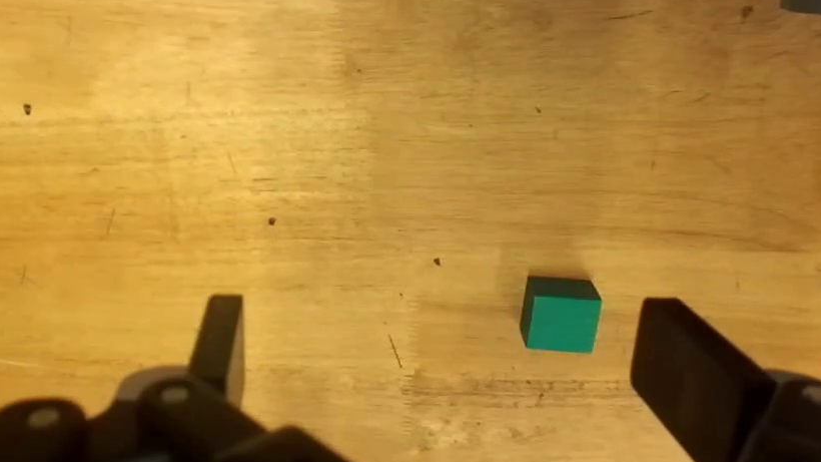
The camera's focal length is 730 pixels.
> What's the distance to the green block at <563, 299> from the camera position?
37.6 cm.
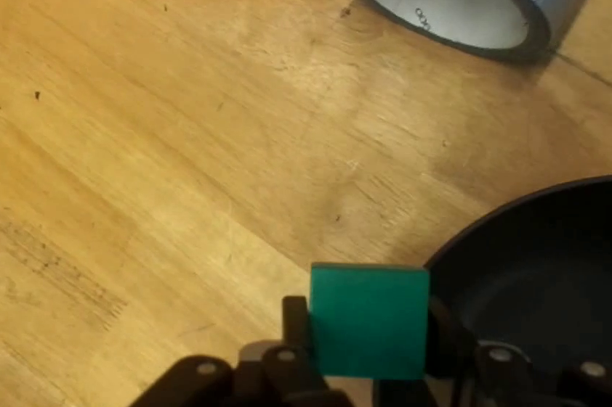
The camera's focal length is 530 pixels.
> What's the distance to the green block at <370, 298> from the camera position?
15.2 cm.
